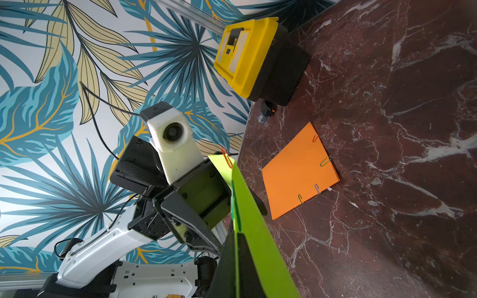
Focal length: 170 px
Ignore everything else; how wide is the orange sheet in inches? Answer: ~5.7 inches.
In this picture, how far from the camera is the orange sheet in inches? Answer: ~16.1 inches.
